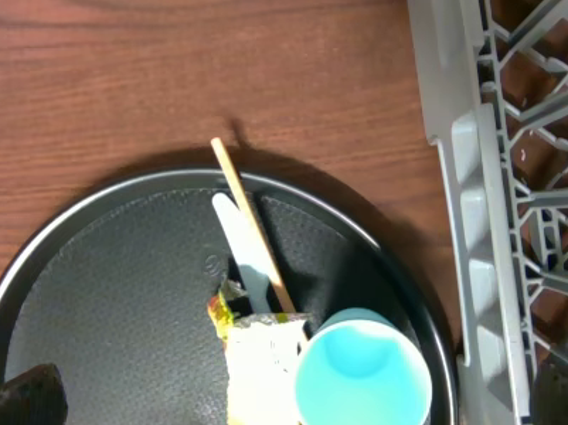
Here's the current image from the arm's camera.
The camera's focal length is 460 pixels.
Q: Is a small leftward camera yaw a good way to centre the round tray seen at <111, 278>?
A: yes
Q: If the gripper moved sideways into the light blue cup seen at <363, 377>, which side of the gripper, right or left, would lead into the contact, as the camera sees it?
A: right
